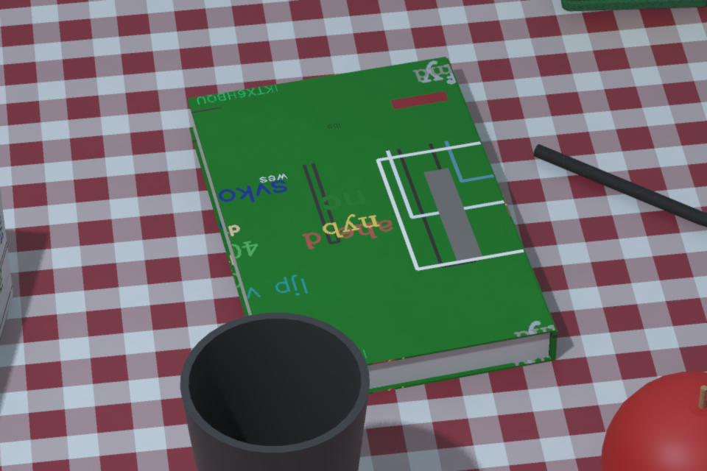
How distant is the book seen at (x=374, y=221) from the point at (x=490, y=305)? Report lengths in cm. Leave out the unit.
7
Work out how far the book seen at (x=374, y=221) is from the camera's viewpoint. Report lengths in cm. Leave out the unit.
121
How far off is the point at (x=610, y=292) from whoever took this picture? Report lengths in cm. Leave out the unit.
120
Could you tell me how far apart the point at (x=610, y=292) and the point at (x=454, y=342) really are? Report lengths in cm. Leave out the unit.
8
